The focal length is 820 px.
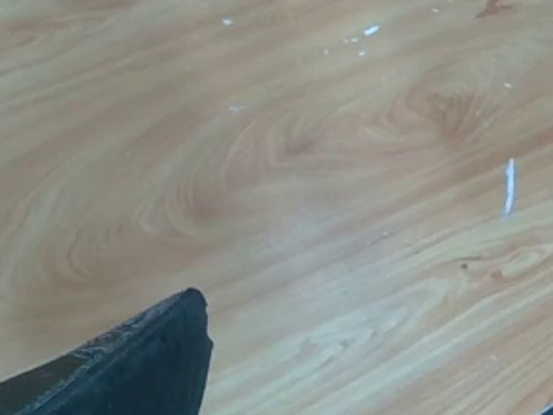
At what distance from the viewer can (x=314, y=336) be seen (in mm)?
373

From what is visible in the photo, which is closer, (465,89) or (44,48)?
(44,48)

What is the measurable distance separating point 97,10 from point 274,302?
146mm

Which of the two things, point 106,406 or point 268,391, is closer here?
point 106,406

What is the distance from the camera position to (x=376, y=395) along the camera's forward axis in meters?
0.377

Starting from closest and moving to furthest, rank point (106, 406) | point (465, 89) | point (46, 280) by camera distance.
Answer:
point (106, 406) < point (46, 280) < point (465, 89)

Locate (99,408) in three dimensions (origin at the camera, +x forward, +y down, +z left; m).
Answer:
(0.108, 0.025, 0.021)

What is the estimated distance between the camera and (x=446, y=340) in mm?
389

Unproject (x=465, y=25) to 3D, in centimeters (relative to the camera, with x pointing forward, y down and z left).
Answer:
(41.4, -9.5, -9.8)

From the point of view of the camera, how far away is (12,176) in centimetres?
35.1

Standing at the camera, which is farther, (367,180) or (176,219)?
(367,180)

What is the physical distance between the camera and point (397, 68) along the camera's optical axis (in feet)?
1.314

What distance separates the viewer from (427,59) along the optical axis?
0.406 m

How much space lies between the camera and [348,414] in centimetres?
37.3

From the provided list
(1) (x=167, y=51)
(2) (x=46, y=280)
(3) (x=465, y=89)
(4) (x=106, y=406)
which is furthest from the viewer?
(3) (x=465, y=89)

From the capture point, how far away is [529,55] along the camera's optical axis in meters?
0.422

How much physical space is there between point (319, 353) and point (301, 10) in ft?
0.527

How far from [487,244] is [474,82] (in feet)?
0.277

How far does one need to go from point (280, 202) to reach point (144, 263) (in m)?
0.064

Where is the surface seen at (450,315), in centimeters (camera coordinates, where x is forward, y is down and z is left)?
(39.1, 5.3, -8.5)

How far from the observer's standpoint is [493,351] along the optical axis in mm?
395

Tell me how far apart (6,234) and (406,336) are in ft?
0.580

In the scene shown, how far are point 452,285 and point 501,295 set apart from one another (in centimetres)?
2.8
